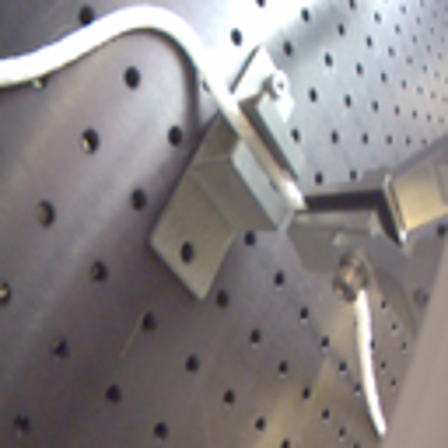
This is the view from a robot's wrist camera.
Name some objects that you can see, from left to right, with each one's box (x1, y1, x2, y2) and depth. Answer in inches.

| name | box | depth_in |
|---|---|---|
| white cable | [0, 7, 304, 210] | 3.9 |
| metal angle bracket | [150, 49, 304, 298] | 5.5 |

